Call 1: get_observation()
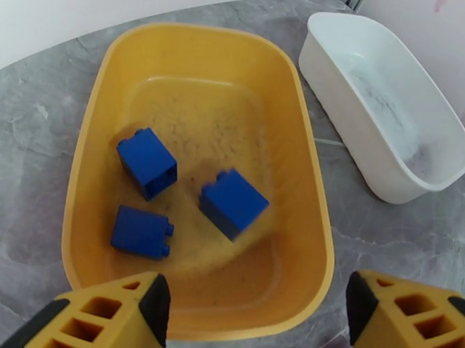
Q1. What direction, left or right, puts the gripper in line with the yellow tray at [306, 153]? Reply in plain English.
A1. Should be right.

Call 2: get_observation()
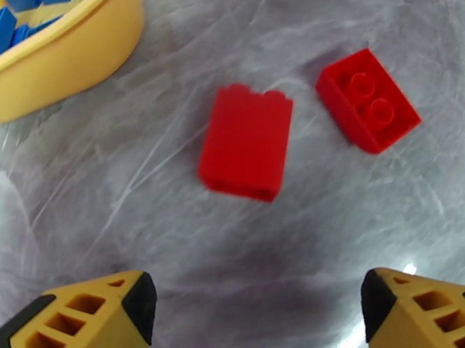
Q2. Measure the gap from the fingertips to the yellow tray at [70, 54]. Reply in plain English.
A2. 5.0 inches.

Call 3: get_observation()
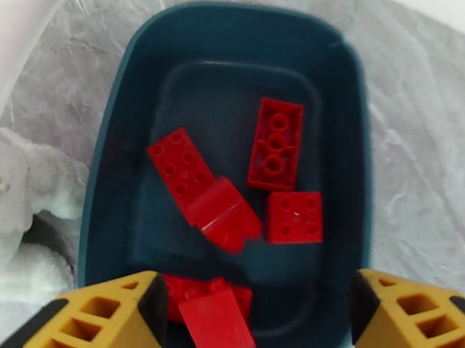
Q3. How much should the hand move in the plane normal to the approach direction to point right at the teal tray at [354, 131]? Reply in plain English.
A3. Needs 2.3 inches to the right and 0.2 inches up to point at the teal tray at [354, 131].

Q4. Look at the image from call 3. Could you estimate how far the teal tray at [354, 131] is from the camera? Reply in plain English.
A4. Somewhere near 7.3 inches.

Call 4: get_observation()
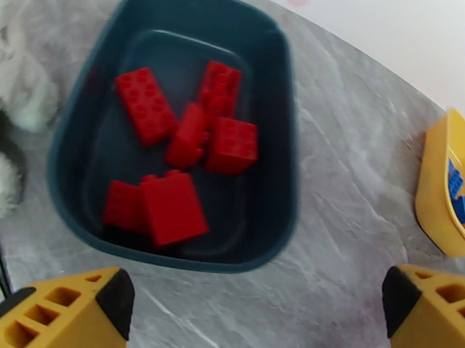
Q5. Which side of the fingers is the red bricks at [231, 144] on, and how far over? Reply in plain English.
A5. Approximately 0.9 inches to the left.

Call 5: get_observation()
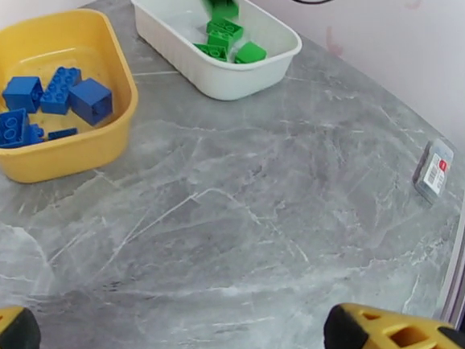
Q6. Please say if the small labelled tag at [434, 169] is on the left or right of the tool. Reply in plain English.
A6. It's right for the small labelled tag at [434, 169].

